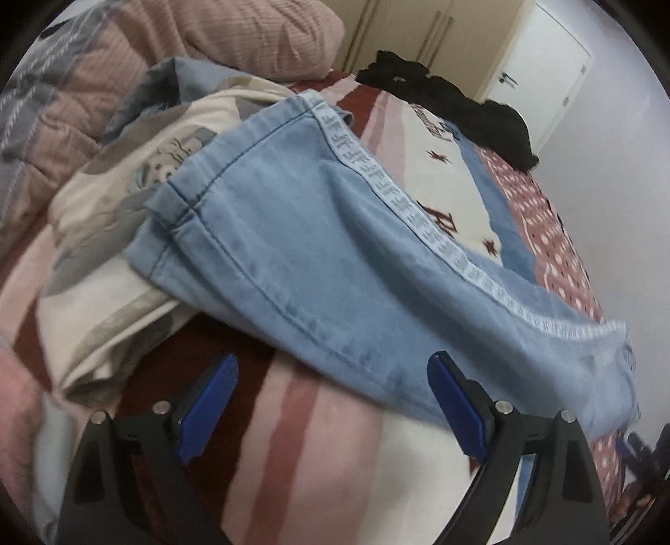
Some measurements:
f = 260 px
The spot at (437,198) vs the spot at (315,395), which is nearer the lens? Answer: spot at (315,395)
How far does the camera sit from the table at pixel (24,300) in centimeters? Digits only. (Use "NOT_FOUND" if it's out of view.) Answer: NOT_FOUND
